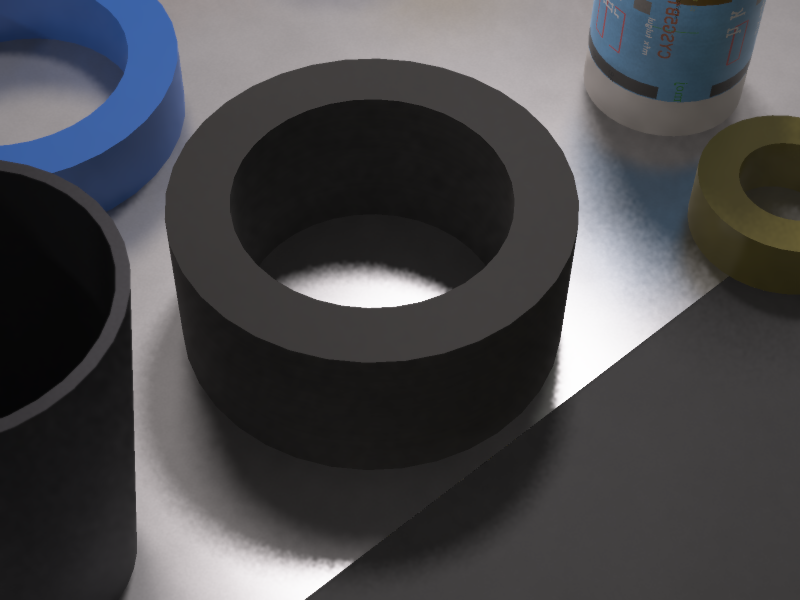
Camera distance of point (123, 401)?
1. 6 cm
2. 18 cm
3. 32 cm
4. 11 cm
Answer:
3.
Of the two, point (90, 424) and point (398, 300), which one is farther back?
1. point (90, 424)
2. point (398, 300)
Answer:
2.
From point (398, 300), how far is point (558, 331)?
1. 5 cm
2. 3 cm
Answer:
1.
Can you estimate how far point (123, 401) is from point (387, 245)?
1. 25 cm
2. 15 cm
3. 43 cm
Answer:
2.
Between point (466, 298) and point (569, 144), which is further from where the shot was taken?
1. point (569, 144)
2. point (466, 298)
Answer:
1.
